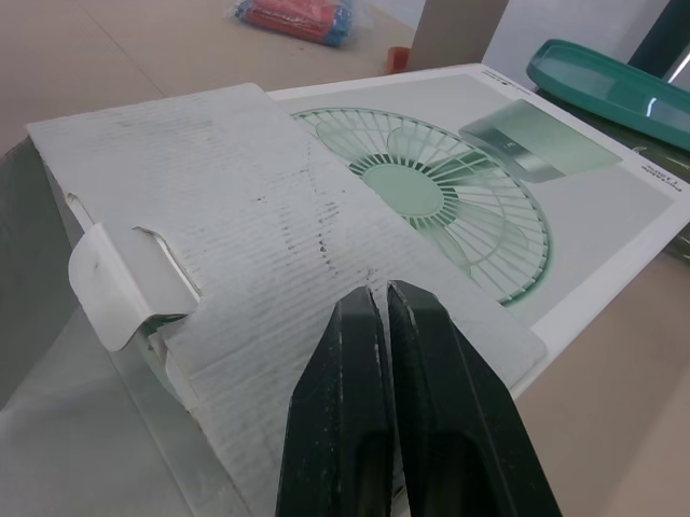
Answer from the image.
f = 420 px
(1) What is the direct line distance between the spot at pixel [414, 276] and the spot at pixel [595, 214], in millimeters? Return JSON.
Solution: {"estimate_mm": 94}
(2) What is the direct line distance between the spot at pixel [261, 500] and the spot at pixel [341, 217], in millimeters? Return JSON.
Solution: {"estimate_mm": 77}
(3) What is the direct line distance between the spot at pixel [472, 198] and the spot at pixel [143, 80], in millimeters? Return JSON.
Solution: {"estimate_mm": 281}
